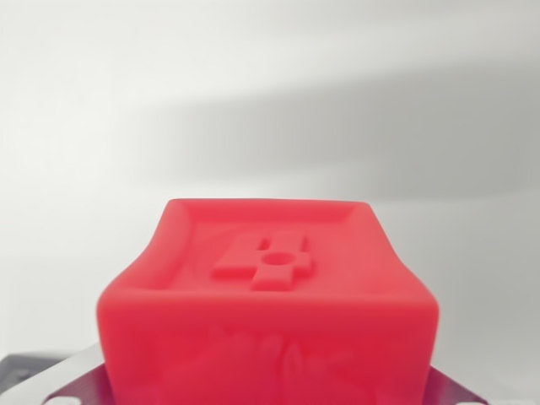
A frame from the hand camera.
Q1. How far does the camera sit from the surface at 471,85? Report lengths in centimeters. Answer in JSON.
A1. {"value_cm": 22.2}

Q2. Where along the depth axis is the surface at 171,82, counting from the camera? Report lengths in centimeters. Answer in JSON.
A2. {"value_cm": 22.2}

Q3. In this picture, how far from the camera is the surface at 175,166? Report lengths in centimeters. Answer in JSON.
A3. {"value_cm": 23.5}

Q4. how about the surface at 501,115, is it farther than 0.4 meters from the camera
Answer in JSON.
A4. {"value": false}

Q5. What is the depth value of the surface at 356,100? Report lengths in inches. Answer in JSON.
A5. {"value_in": 8.8}

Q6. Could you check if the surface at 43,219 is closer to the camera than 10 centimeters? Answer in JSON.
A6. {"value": false}

